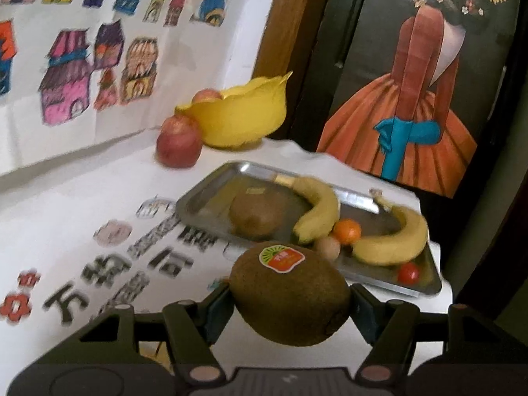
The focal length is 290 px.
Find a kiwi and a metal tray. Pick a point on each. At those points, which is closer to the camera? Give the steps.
Kiwi: at (300, 306), depth ≈ 11.8 cm
Metal tray: at (204, 209), depth ≈ 32.1 cm
Comparison: 11.8 < 32.1
Closer: kiwi
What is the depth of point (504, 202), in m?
0.874
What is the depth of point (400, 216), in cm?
38.0
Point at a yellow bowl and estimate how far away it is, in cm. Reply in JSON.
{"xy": [249, 111], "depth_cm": 44.5}
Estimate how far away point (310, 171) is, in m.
0.538
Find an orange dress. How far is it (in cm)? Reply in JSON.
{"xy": [435, 168], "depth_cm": 96.9}
